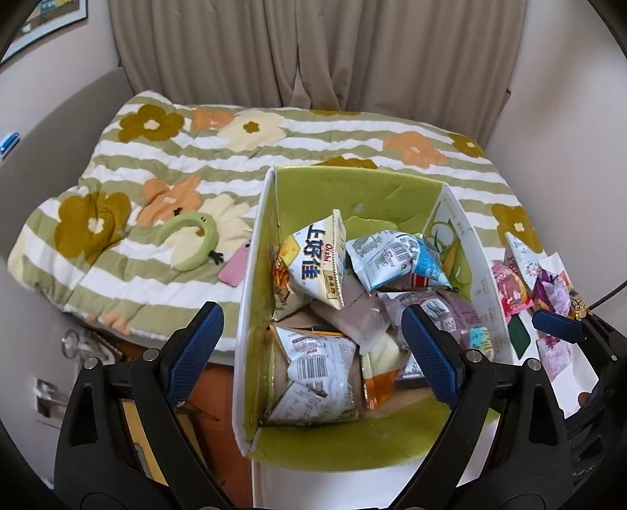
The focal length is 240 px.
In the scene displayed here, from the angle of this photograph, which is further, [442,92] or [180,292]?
[442,92]

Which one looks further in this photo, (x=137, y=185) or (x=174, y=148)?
(x=174, y=148)

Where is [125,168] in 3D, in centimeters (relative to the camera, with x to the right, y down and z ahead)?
(-65.4, -25.4, 62.4)

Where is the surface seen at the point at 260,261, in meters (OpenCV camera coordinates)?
(-0.051, 0.019, 0.228)

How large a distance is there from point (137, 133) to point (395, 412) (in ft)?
3.63

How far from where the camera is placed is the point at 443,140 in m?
1.03

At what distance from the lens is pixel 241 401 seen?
0.14m

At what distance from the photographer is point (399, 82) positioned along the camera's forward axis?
1.02 m

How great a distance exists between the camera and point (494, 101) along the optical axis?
37.38 inches

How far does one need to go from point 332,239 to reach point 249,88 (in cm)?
120.1

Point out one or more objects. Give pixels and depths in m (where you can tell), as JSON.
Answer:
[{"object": "pink packet", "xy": [510, 290], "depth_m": 0.294}, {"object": "striped flowered quilt", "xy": [196, 157], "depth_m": 0.812}, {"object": "blue-white packet", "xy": [392, 255], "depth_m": 0.294}, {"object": "green plush ring", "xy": [192, 243]}, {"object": "yellow Oishi bag", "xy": [314, 267], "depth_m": 0.255}, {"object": "green-lined cardboard box", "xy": [353, 188], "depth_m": 0.336}]

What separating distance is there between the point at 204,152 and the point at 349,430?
950mm

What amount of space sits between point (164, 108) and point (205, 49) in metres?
0.40

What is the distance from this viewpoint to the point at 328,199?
1.120 ft

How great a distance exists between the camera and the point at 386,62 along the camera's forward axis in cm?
92.9

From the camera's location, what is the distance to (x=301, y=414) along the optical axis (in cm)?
18.6

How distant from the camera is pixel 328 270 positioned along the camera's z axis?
0.25 metres

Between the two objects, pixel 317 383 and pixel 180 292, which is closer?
pixel 317 383
